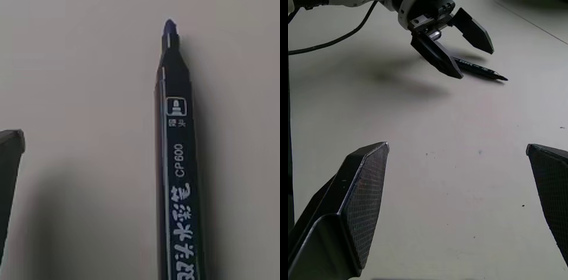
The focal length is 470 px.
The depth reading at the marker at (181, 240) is 0.100 metres.
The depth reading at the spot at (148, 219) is 0.111 metres.
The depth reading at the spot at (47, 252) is 0.104 metres.
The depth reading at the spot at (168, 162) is 0.108 metres.
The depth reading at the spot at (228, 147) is 0.120 metres.
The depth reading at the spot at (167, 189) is 0.105 metres.
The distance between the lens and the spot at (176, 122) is 0.112 metres.
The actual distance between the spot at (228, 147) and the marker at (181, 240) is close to 0.031 metres.
